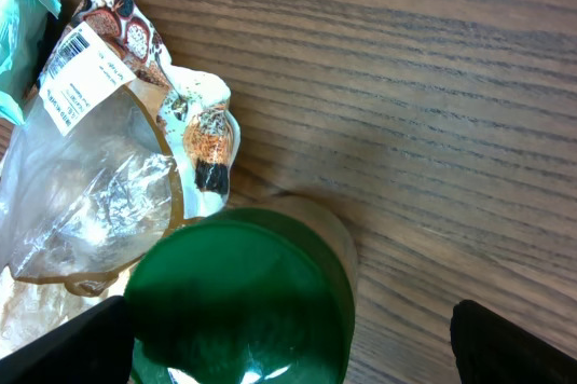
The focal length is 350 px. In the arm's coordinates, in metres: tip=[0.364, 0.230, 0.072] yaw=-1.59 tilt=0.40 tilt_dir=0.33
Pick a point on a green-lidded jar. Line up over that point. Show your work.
Green-lidded jar: at (243, 285)
Where the gripper would land: (300, 316)
Gap right in the picture ≈ -0.013 m
Gap up in the picture ≈ 0.012 m
Picture right, in the arm's axes = (cos(yaw), sin(yaw)) = (cos(-1.59), sin(-1.59)) = (-0.019, -1.000)
Picture up, in the arm's axes = (-sin(yaw), cos(yaw)) = (1.000, -0.019)
Move = gap right × picture right + gap up × picture up = -0.013 × (-0.019, -1.000) + 0.012 × (1.000, -0.019) = (0.012, 0.013) m
Target = tip + move = (0.364, 0.230) + (0.012, 0.013) = (0.376, 0.243) m
Length of the move = √(0.012² + 0.013²) = 0.018 m
Already lined up (within 0.02 m)? 0.018 < 0.02, so yes
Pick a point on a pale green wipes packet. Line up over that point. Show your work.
Pale green wipes packet: at (3, 21)
Where the gripper would land: (300, 316)
Gap right in the picture ≈ -0.144 m
Gap up in the picture ≈ 0.106 m
Picture right, in the arm's axes = (cos(yaw), sin(yaw)) = (cos(-1.59), sin(-1.59)) = (-0.019, -1.000)
Picture up, in the arm's axes = (-sin(yaw), cos(yaw)) = (1.000, -0.019)
Move = gap right × picture right + gap up × picture up = -0.144 × (-0.019, -1.000) + 0.106 × (1.000, -0.019) = (0.109, 0.142) m
Target = tip + move = (0.364, 0.230) + (0.109, 0.142) = (0.473, 0.372) m
Length of the move = √(0.109² + 0.142²) = 0.179 m
Already lined up (within 0.02 m)? 0.179 ≥ 0.02, so no
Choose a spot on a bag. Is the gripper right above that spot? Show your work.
Bag: at (118, 162)
Where the gripper would land: (300, 316)
Gap right in the picture ≈ -0.085 m
Gap up in the picture ≈ 0.042 m
Picture right, in the arm's axes = (cos(yaw), sin(yaw)) = (cos(-1.59), sin(-1.59)) = (-0.019, -1.000)
Picture up, in the arm's axes = (-sin(yaw), cos(yaw)) = (1.000, -0.019)
Move = gap right × picture right + gap up × picture up = -0.085 × (-0.019, -1.000) + 0.042 × (1.000, -0.019) = (0.044, 0.084) m
Target = tip + move = (0.364, 0.230) + (0.044, 0.084) = (0.408, 0.314) m
Length of the move = √(0.044² + 0.084²) = 0.095 m
Lined up (within 0.02 m)? 0.095 ≥ 0.02, so no
